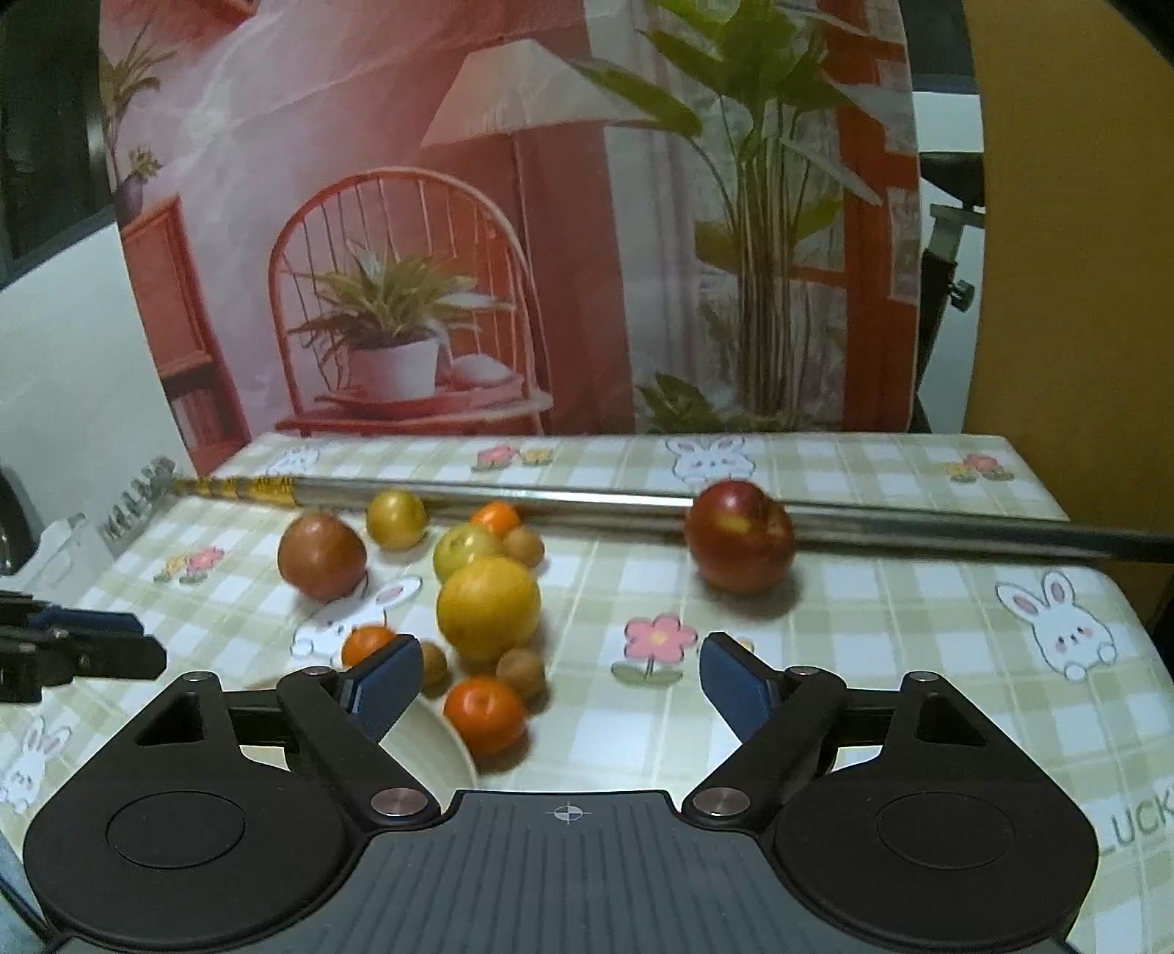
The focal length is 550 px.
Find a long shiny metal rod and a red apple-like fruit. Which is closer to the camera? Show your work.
Long shiny metal rod: at (821, 525), depth ≈ 33.3 cm
Red apple-like fruit: at (739, 534), depth ≈ 28.9 cm
Comparison: 28.9 < 33.3
Answer: red apple-like fruit
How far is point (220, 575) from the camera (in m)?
0.412
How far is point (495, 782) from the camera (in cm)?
23.9
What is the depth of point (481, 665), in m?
0.305
